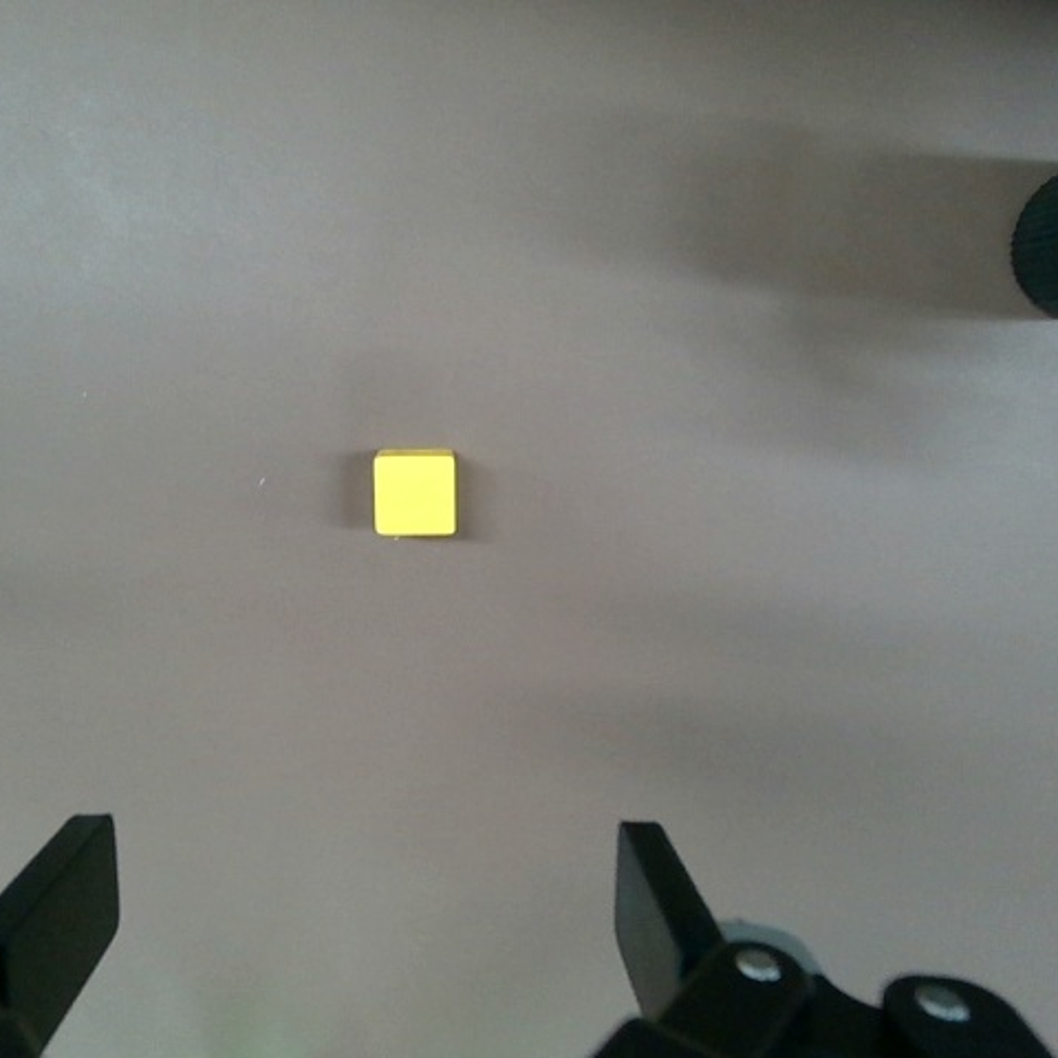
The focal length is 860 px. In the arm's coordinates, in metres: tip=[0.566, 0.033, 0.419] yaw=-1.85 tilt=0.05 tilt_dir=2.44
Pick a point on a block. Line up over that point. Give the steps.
Block: at (417, 490)
Going straight down, the gripper lands at: (420, 530)
Offset right in the image ~ -0.002 m
Offset up in the image ~ 0.024 m
Image right, in the arm's axes = (cos(yaw), sin(yaw)) = (cos(-1.85), sin(-1.85)) = (-0.276, -0.961)
Image up, in the arm's axes = (-sin(yaw), cos(yaw)) = (0.961, -0.276)
Move = offset right * image right + offset up * image up = -0.002 * (-0.276, -0.961) + 0.024 * (0.961, -0.276) = (0.024, -0.005) m
Goal = tip + move = (0.566, 0.033) + (0.024, -0.005) = (0.590, 0.028) m
Distance to move = sqrt(0.024**2 + (-0.005)**2) = 0.025 m
Lined up to begin with (within 0.02 m)? 0.025 >= 0.02, so no
